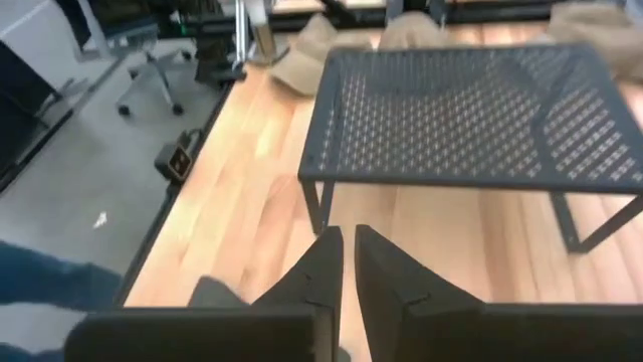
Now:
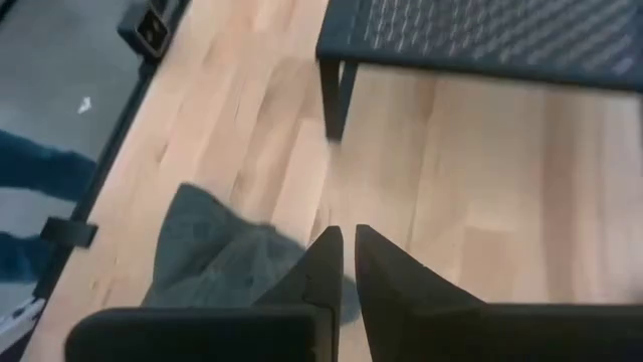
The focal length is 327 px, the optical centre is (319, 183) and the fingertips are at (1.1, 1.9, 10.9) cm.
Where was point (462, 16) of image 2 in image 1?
[408, 147]
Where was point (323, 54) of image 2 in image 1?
[303, 176]
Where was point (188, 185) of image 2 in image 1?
[206, 277]
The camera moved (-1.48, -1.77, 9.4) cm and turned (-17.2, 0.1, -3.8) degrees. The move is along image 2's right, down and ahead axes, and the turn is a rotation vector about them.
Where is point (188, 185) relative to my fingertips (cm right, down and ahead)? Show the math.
Same point in image 1: (206, 277)
Lens distortion: small
Corrected for the turn = (206, 277) rotated by (17.2, -0.1, 3.8) degrees = (207, 169)
Shift in x = 207 - 188 = 19 px
Pixels from centre = 207 - 319 = -112 px
Depth = (focal length * move right - pixels from centre * move ahead) / shift = (327 * (-1.48) - (-112) * 9.4) / 19 = (-483.96 - (-1052.8)) / 19 = 568.84 / 19 = 29.9 cm
Right of the camera = (x - centre x) * depth / focal length = (188 - 319) * 29.9 / 327 = -12.0 cm
Down from the camera = (y - centre y) * depth / focal length = (185 - 183) * 29.9 / 327 = 0.2 cm
Offset = (right, down, depth) - fingertips = (-12.0, 0.2, 29.9) - (1.1, 1.9, 10.9) = (-13.1, -1.7, 19.0) cm
Between the fingers? no
